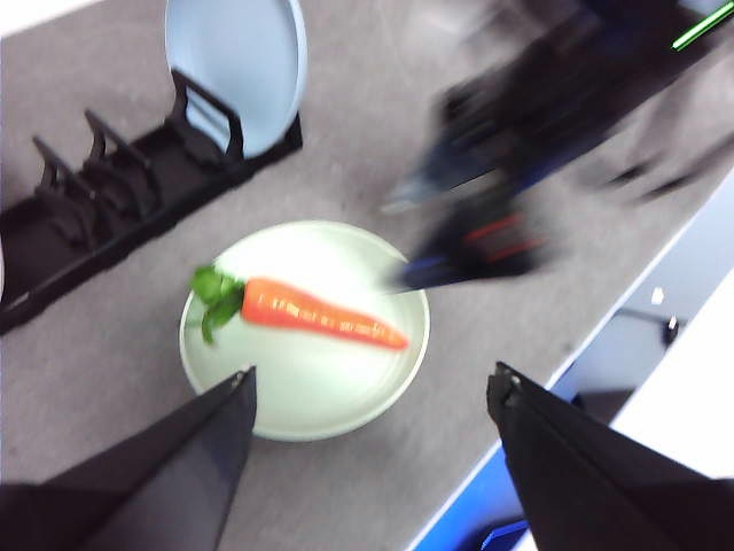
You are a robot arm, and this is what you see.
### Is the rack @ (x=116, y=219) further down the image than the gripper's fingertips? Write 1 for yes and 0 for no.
0

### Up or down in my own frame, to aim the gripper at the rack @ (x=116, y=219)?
down

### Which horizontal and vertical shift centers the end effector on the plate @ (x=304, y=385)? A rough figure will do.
left: 6 cm and down: 15 cm

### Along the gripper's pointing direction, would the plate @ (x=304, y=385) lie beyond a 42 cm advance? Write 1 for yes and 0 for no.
0

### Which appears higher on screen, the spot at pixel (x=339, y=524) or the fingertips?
the fingertips

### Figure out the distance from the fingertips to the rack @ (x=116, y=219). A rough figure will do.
43 cm

